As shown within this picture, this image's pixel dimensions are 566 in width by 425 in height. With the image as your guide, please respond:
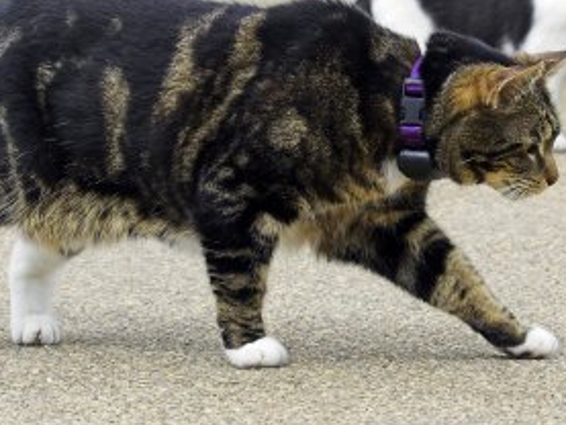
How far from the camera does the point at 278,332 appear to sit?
5382 mm

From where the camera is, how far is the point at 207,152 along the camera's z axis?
494 centimetres

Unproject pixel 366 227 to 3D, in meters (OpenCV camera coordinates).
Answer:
(0.19, 0.03, 5.07)

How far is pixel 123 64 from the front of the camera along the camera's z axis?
5102 mm

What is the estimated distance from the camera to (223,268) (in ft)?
16.2

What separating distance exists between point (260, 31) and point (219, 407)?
2.94ft

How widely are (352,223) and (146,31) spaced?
2.14ft

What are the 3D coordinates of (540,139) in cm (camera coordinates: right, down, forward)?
(57, -16, 489)

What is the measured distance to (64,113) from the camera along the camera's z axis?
5.10 meters

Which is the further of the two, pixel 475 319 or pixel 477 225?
pixel 477 225

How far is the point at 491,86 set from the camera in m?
4.78

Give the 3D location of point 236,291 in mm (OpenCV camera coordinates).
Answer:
(-103, 173, 4923)

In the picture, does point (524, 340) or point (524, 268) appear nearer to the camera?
point (524, 340)

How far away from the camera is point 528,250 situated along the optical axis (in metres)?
6.20

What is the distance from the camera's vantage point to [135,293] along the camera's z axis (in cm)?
588

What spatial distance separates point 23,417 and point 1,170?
72 cm

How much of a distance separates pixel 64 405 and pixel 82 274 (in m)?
1.39

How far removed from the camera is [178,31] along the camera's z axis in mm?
5112

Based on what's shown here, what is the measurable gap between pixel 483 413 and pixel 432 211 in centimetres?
232

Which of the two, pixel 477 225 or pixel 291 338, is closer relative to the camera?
pixel 291 338
